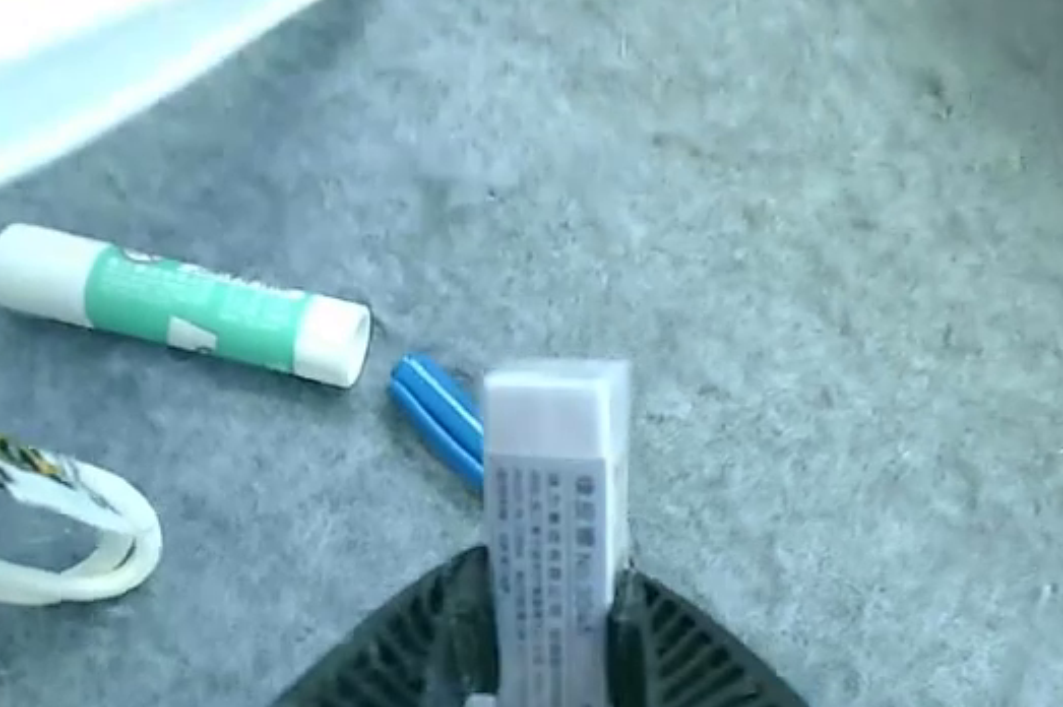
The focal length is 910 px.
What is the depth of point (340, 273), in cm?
22.7
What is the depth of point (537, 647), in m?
0.12
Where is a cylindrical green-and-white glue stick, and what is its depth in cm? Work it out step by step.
Pixel: (175, 301)
Opposite edges: (168, 345), (187, 264)
Size in the image = sqrt((187 - 168)**2 + (345 - 264)**2) = 83 px
Real size ~ 1.9 cm
Distance from the camera = focal length * real size / size in the image = 910 * 1.9 / 83 = 20.8 cm
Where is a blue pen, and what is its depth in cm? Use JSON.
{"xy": [440, 417], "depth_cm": 21.3}
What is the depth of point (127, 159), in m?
0.23
